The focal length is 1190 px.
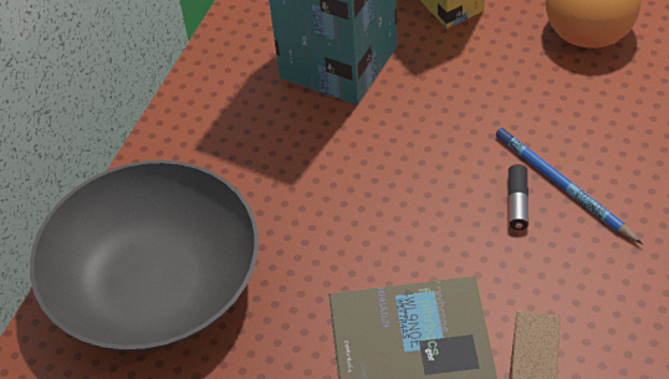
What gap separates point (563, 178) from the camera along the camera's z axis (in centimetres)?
86.9

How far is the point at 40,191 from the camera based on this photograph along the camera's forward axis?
141.1 cm

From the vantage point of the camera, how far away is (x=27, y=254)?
1.421 meters

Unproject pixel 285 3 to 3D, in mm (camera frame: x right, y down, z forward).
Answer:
(-36, -139, 885)

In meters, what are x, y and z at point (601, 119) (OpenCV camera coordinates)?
(0.203, -0.053, 0.912)

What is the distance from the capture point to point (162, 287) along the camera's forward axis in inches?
32.91

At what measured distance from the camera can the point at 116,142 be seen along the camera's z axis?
1564 mm

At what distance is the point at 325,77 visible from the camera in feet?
3.048

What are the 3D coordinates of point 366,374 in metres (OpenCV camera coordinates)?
(0.013, 0.073, 0.474)

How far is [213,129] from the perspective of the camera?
0.929 m

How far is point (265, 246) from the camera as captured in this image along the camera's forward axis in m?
0.857

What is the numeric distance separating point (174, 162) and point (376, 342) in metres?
0.408

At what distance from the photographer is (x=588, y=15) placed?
0.911 metres
